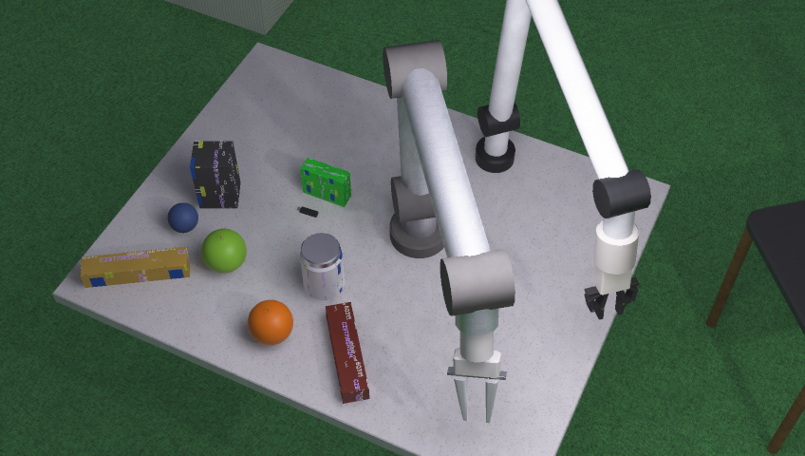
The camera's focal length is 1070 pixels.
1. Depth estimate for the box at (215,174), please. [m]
2.0 metres
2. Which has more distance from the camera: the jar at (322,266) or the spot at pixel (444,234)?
the jar at (322,266)
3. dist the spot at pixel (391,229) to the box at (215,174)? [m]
0.3 metres
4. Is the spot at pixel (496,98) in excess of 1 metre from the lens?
yep
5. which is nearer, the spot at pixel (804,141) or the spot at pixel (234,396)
the spot at pixel (234,396)
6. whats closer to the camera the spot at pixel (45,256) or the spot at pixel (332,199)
the spot at pixel (332,199)
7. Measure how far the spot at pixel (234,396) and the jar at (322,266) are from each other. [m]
1.0 metres
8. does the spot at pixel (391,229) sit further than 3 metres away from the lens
nope
